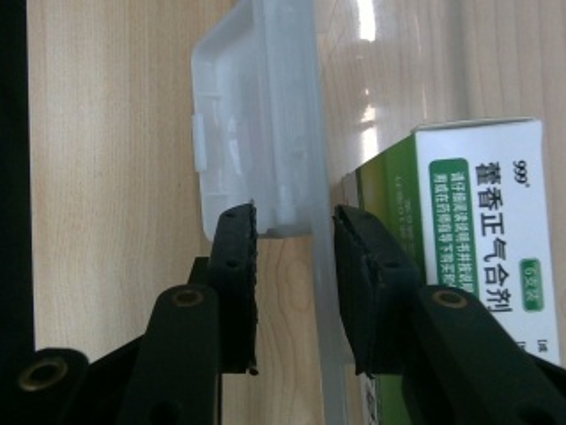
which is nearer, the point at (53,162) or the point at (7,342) The point at (53,162).
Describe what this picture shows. A black two-jawed gripper is at the edge of a translucent plastic container on a light wood-grain surface, with a green and white carton printed with Chinese text on the right.
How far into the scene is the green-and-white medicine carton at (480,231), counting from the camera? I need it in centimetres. 8.8 cm.
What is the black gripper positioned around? The gripper's two jaws are on either side of the edge of a translucent plastic container.
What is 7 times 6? Seven times six is 42.
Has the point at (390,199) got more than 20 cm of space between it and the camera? No.
